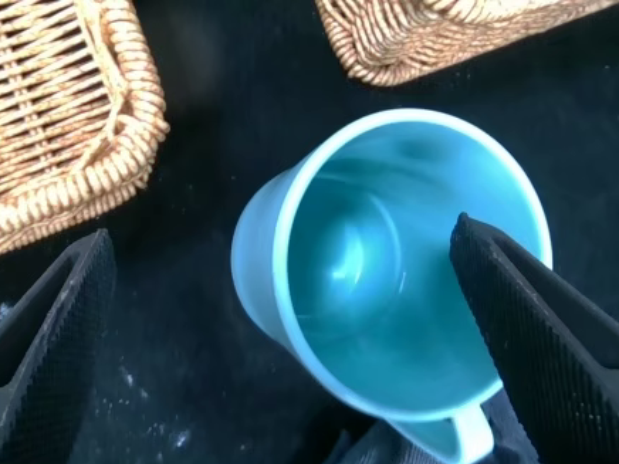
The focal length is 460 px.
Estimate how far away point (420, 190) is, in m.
0.16
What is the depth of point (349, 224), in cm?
19.8
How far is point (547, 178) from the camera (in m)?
0.23
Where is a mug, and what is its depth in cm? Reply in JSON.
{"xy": [344, 275], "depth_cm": 19.9}
